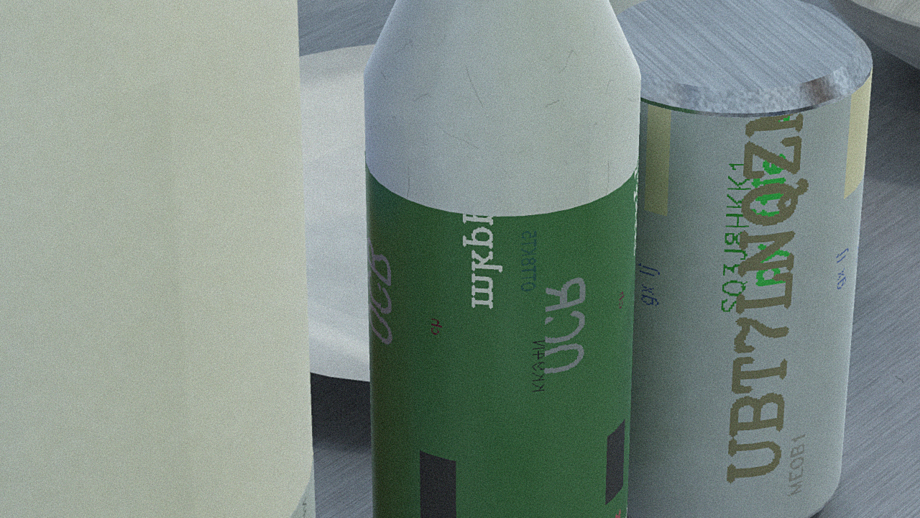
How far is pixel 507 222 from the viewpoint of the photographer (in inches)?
21.75

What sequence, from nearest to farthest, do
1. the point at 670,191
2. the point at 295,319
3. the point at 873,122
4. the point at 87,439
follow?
the point at 87,439, the point at 295,319, the point at 670,191, the point at 873,122

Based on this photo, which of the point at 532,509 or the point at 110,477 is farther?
the point at 532,509

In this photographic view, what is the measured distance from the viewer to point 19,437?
34.1cm

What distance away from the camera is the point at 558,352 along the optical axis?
57.0 centimetres

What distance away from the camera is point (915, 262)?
775 millimetres

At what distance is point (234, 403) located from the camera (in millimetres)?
359

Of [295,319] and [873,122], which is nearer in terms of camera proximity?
[295,319]

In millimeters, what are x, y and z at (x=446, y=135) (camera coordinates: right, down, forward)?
(-3, -25, 546)

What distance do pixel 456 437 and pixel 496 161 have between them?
6.9 centimetres

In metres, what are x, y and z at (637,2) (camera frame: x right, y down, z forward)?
(0.061, -0.088, 0.908)

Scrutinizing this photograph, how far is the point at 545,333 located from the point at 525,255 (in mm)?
20

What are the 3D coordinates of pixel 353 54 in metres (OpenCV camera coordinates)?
(-0.035, -0.068, 0.873)

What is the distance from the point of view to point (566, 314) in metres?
0.567

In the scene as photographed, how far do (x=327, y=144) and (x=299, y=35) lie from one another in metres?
0.099

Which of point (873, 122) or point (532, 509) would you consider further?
point (873, 122)

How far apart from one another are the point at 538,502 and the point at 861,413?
14.5cm

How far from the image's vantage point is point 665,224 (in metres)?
0.606

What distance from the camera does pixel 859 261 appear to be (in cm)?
77.5

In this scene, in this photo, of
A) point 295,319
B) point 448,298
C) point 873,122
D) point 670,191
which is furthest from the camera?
point 873,122

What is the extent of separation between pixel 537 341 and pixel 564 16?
7.1 centimetres

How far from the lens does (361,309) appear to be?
0.743 m

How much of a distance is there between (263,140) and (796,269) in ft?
0.924
